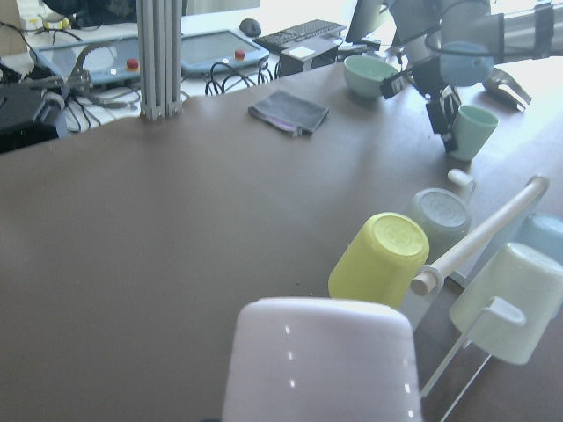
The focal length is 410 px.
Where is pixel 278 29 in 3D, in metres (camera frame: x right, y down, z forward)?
(-0.013, -0.675, 1.499)

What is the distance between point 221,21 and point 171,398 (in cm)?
138.4

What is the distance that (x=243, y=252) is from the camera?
0.517 metres

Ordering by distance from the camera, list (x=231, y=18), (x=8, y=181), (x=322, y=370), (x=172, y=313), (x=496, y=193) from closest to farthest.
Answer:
1. (x=322, y=370)
2. (x=172, y=313)
3. (x=8, y=181)
4. (x=496, y=193)
5. (x=231, y=18)

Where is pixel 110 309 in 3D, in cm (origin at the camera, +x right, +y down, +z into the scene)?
(-17.9, 10.0, 42.7)

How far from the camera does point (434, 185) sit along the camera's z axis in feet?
2.335

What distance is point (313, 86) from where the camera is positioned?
939 mm

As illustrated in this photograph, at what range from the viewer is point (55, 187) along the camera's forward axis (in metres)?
0.552

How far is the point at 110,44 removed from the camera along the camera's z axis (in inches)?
43.15

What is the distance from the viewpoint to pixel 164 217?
21.35 inches

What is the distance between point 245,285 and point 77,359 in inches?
7.28

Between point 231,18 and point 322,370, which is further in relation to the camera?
point 231,18

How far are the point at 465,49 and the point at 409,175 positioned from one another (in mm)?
215

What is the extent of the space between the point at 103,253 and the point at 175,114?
34.3 centimetres

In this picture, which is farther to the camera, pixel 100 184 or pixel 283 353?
pixel 100 184

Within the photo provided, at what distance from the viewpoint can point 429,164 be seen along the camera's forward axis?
0.762 m

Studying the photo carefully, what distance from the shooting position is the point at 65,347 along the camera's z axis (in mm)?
388

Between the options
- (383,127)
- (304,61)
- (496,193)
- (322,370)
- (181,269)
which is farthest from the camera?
(304,61)

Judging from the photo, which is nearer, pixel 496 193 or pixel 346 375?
pixel 346 375

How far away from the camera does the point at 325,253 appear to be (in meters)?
0.541

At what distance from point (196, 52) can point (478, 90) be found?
0.786m

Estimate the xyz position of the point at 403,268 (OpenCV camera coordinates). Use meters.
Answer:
(0.096, 0.044, 0.323)

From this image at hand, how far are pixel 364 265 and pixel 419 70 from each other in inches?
21.69
